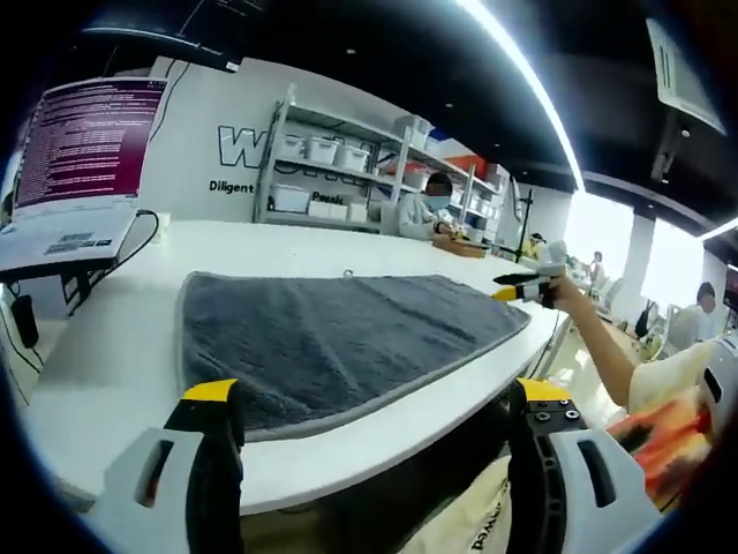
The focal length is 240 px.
Query: Report the depth value at the dark grey towel at 334,335. [mm] Roughly is fine.
Result: 304
Query: Report the depth value at the point at 233,351. [mm] Roughly is fine.
Result: 218
Query: Report the depth value at the point at 268,178. [mm] Roughly is fine.
Result: 1930
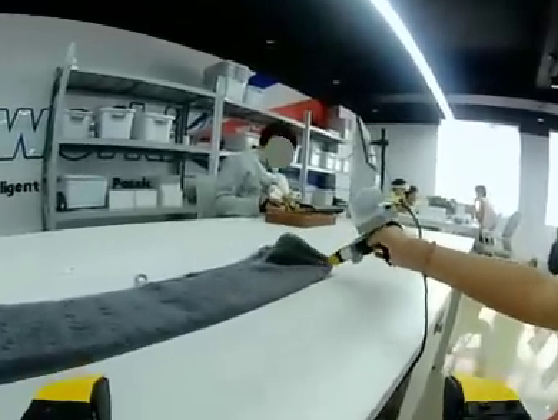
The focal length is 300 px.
Query: Report the depth value at the long grey towel at 96,320. [mm] Roughly is fine.
Result: 309
Query: Report the depth value at the white table at 239,406. [mm] Roughly is fine.
Result: 213
Query: Report the depth value at the point at 216,171. [mm] Roughly is fine.
Result: 2843
